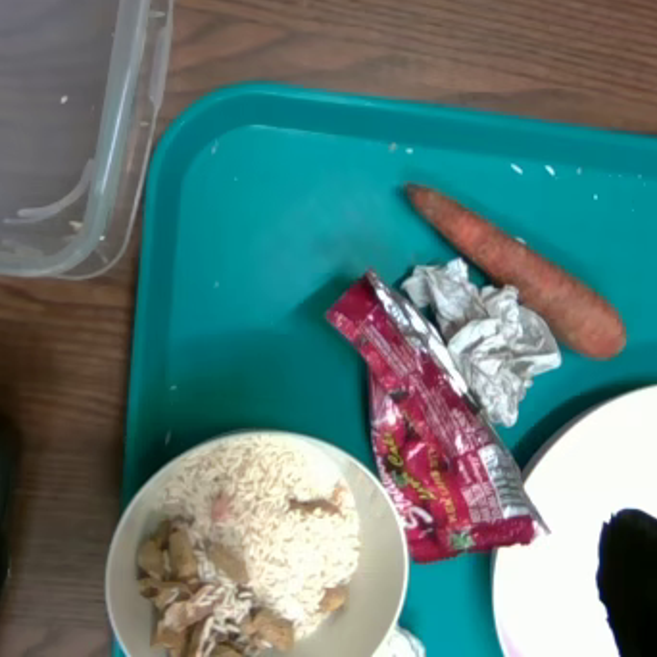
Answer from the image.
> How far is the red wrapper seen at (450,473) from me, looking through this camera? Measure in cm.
27 cm
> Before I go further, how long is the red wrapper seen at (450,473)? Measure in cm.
13 cm
